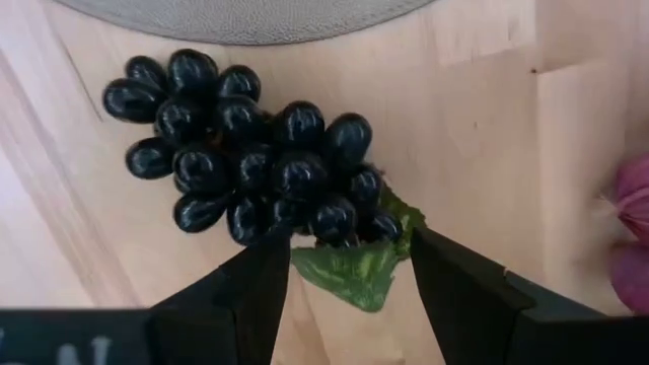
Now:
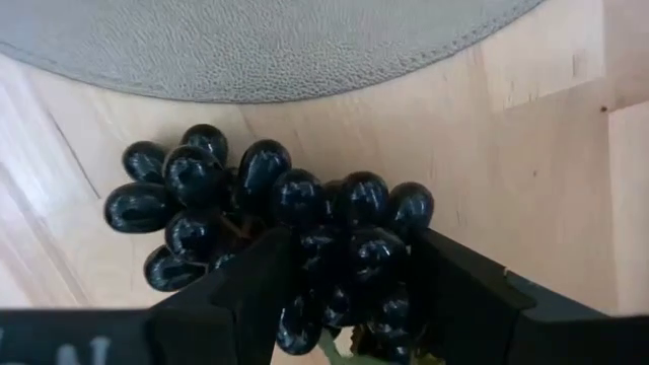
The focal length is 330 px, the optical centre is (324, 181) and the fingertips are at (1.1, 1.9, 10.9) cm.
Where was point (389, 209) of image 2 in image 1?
[325, 134]
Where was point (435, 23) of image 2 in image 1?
out of view
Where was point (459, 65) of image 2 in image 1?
[413, 22]
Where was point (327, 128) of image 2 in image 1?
[298, 69]
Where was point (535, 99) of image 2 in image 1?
[476, 57]
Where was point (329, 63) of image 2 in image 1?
[301, 13]
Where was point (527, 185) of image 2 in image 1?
[468, 136]
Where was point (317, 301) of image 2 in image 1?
[267, 206]
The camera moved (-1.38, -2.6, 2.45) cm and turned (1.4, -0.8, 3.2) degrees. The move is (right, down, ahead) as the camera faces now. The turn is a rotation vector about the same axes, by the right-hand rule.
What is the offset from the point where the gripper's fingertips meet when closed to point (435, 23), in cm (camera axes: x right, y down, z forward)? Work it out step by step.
In image 1: out of view, so can't triangulate
Depth ~ 12.0 cm
Right of the camera = (x - centre x) * depth / focal length = (435 - 324) * 12.0 / 330 = 4.0 cm
Down from the camera = (y - centre y) * depth / focal length = (23 - 181) * 12.0 / 330 = -5.7 cm
Offset = (right, down, depth) - fingertips = (4.0, -5.7, 12.0) - (1.1, 1.9, 10.9) = (2.9, -7.6, 1.1) cm
Between the fingers? no
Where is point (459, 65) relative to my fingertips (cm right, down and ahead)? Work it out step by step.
In image 1: (413, 22)
Lens distortion: small
Without the rotation = (413, 22) rotated by (-1.4, 0.8, -3.2) degrees = (408, 26)
Parallax in x = 408 - 459 = -51 px
Pixels from centre = 408 - 324 = 84 px
Depth = (focal length * move right - pixels from centre * move ahead) / parallax = (330 * (-1.38) - 84 * 2.45) / (-51) = (-455.4 - 205.8) / (-51) = -661.2 / (-51) = 13.0 cm
Right of the camera = (x - centre x) * depth / focal length = (459 - 324) * 13.0 / 330 = 5.3 cm
Down from the camera = (y - centre y) * depth / focal length = (65 - 181) * 13.0 / 330 = -4.6 cm
Offset = (right, down, depth) - fingertips = (5.3, -4.6, 13.0) - (1.1, 1.9, 10.9) = (4.2, -6.5, 2.1) cm
Between the fingers? no
